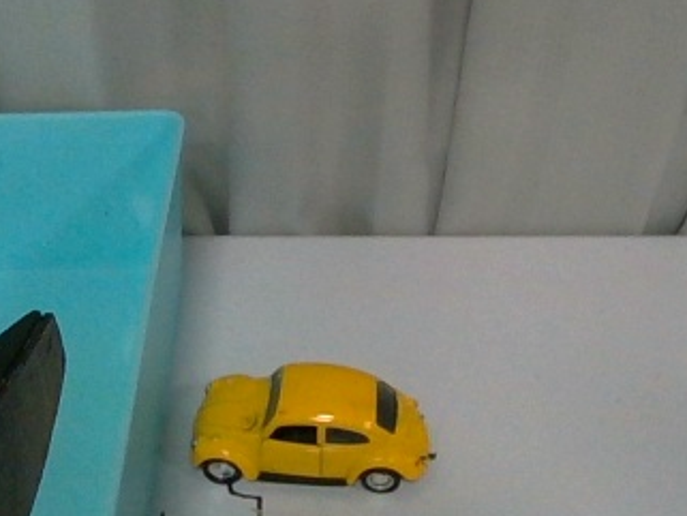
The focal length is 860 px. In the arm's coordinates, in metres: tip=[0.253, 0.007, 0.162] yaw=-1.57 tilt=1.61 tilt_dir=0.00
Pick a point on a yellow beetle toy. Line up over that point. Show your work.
Yellow beetle toy: at (313, 422)
Going straight down, the gripper lands: below the image
Error right in the image ~ -0.005 m
Error up in the image ~ 0.184 m
Image right, in the arm's axes = (cos(yaw), sin(yaw)) = (cos(-1.57), sin(-1.57)) = (0.001, -1.000)
Image up, in the arm's axes = (-sin(yaw), cos(yaw)) = (1.000, 0.001)
Move = error right * image right + error up * image up = -0.005 * (0.001, -1.000) + 0.184 * (1.000, 0.001) = (0.184, 0.005) m
Target = tip + move = (0.253, 0.007) + (0.184, 0.005) = (0.437, 0.012) m
Distance to move = sqrt(0.184**2 + 0.005**2) = 0.184 m
Lined up before the move (within 0.02 m)? 0.184 >= 0.02, so no
